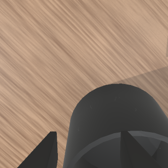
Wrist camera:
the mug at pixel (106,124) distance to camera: 0.17 m.
